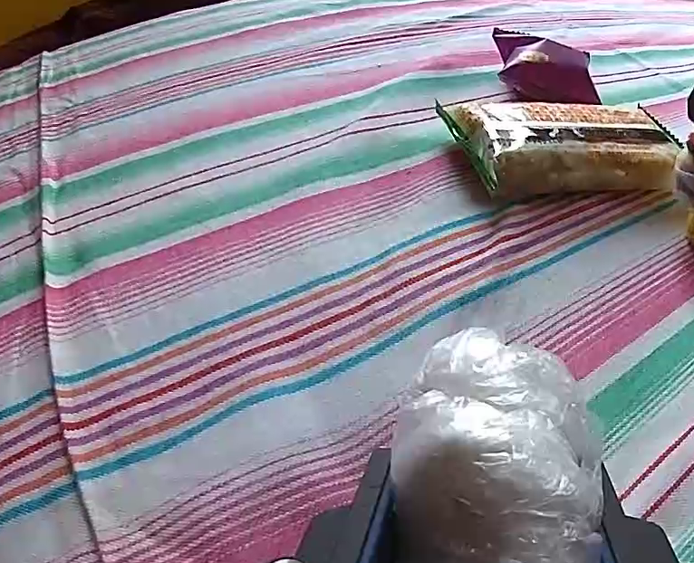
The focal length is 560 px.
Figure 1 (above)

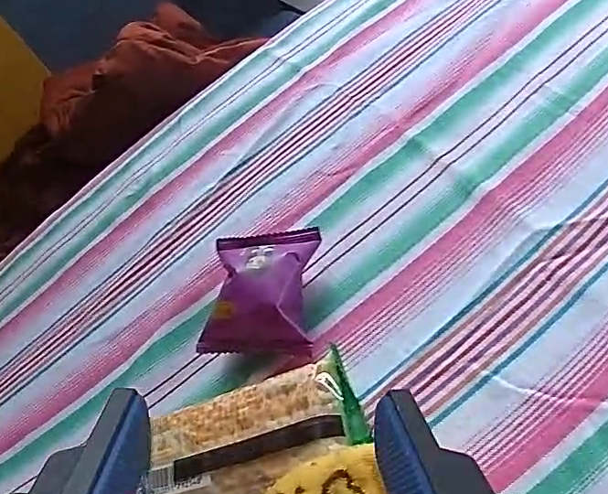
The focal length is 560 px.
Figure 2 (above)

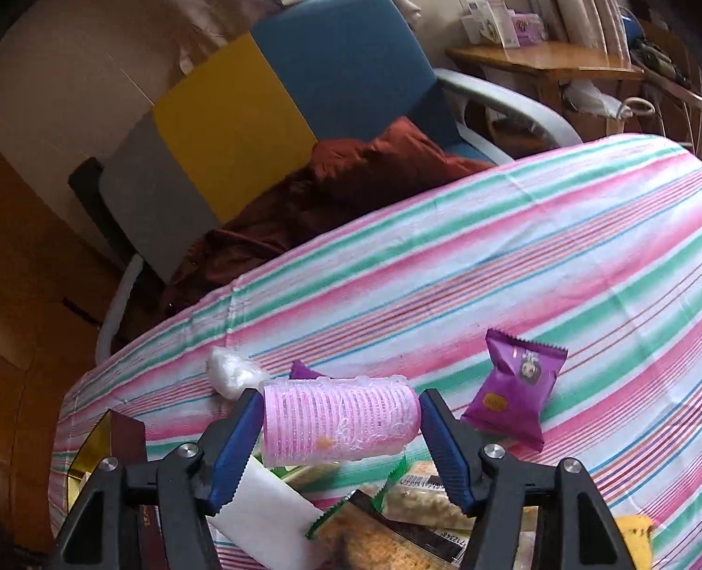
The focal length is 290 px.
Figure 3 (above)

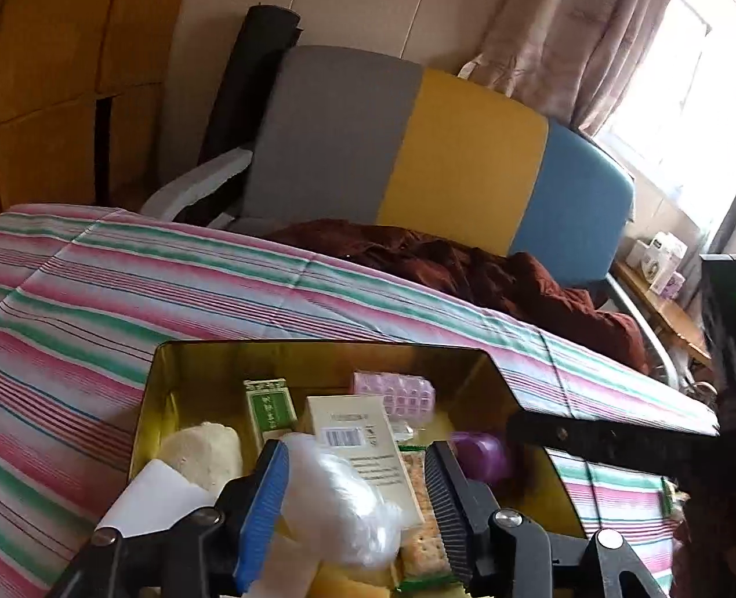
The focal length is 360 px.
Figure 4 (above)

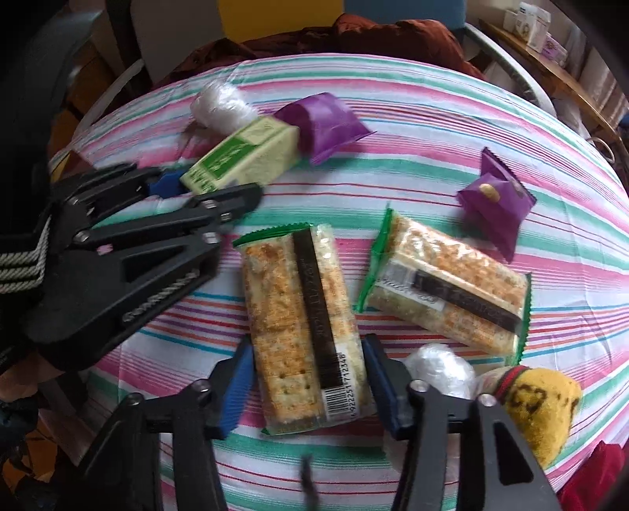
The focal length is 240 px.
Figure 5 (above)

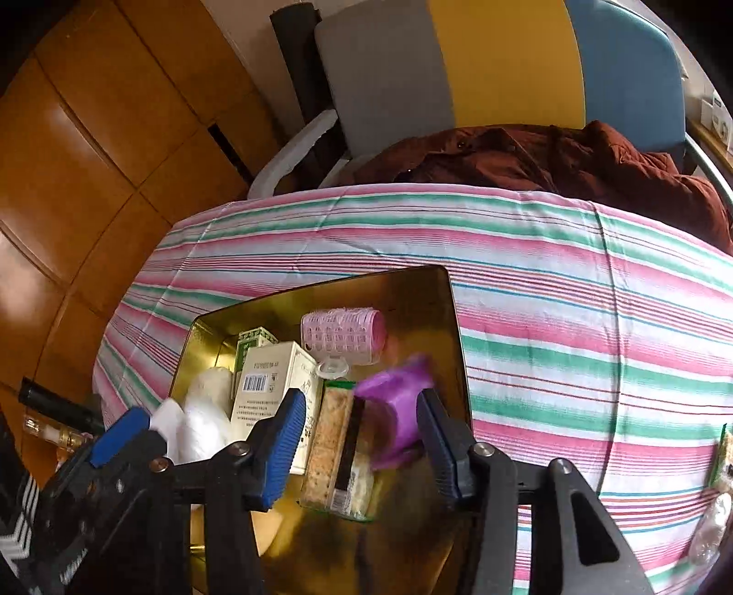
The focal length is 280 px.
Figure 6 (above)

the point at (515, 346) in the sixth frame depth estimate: 20.0 cm
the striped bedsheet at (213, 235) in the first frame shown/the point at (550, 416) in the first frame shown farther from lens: the striped bedsheet at (213, 235) in the first frame shown
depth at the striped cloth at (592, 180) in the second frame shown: 23.9 cm
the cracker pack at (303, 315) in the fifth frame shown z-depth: 11.1 cm
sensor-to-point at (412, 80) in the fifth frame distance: 22.4 cm
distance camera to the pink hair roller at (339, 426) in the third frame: 9.9 cm
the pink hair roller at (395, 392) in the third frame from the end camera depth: 26.7 cm
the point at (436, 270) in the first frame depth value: 17.3 cm
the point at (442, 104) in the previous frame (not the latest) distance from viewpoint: 20.6 cm
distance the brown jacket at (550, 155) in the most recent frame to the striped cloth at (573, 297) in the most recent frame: 47.8 cm
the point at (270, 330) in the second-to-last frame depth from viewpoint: 10.9 cm
